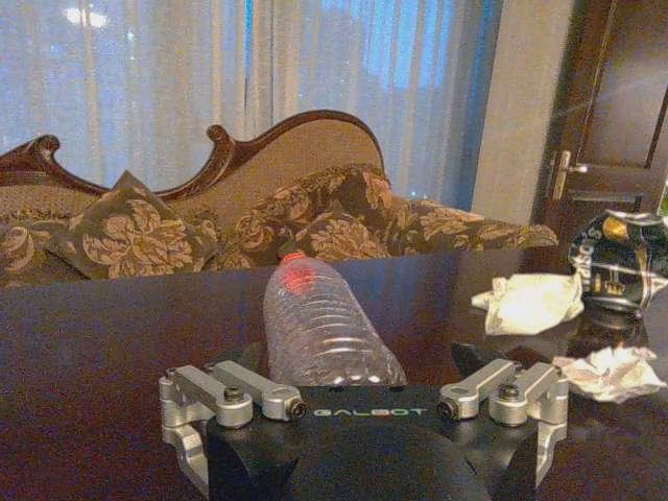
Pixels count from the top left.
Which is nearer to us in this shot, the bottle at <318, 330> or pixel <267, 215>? The bottle at <318, 330>.
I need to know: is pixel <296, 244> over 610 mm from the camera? Yes.
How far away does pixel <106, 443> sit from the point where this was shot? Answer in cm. 20 cm.
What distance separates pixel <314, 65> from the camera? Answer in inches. 94 in.
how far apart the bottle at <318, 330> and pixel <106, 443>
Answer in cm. 12 cm.
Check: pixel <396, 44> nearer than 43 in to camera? No.
